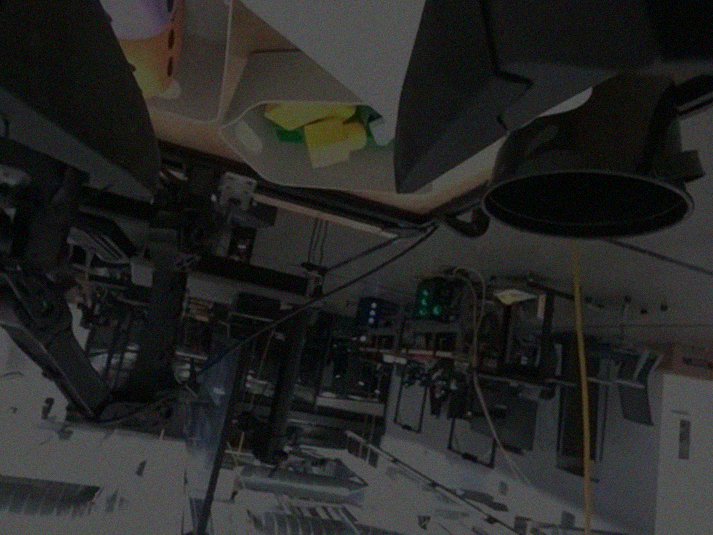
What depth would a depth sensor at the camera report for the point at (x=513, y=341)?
approximately 15.8 feet
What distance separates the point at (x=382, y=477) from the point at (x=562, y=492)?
approximately 6.3 feet
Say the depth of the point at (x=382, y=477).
approximately 18.2 feet
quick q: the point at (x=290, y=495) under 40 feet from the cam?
yes
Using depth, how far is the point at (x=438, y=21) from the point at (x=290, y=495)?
approximately 19.3 feet
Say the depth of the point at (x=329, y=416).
approximately 18.4 feet
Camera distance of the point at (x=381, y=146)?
approximately 1.8 feet
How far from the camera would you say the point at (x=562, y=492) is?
approximately 17.5 feet
